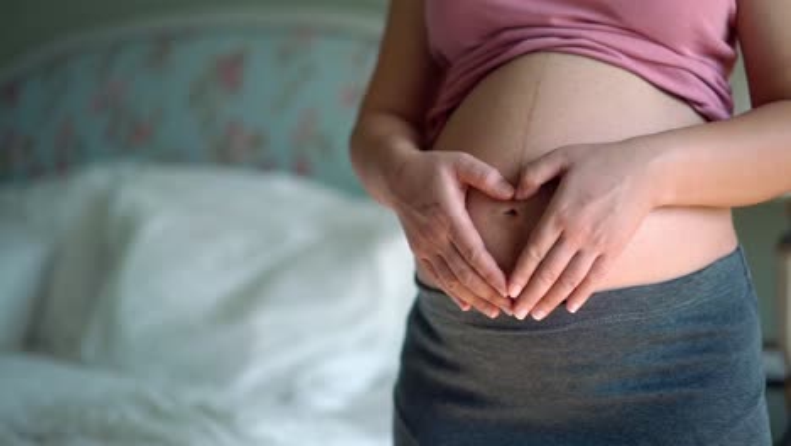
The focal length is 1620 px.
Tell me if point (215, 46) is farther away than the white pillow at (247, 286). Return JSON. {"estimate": true}
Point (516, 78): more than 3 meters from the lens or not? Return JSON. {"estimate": false}
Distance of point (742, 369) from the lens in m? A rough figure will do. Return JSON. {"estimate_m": 1.5}
